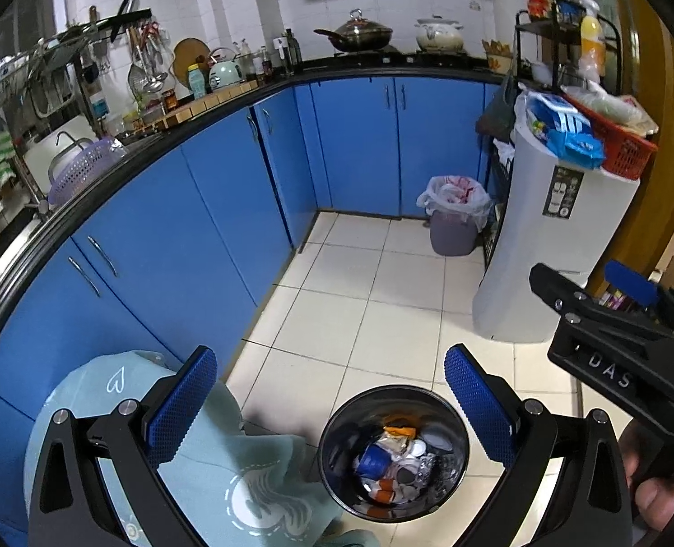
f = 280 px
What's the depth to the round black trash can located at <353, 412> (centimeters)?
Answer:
41.8 cm.
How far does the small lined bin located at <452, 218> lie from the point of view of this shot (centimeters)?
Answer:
103.7 cm.
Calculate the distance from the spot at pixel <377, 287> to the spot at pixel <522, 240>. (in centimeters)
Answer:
63.4 cm.
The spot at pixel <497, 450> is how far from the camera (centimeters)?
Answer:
6.1 cm.
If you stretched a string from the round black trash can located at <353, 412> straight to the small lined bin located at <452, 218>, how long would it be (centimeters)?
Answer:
88.0 cm.
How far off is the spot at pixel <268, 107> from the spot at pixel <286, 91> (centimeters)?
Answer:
18.2 cm.
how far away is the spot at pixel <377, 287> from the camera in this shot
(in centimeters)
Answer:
113.5 cm.
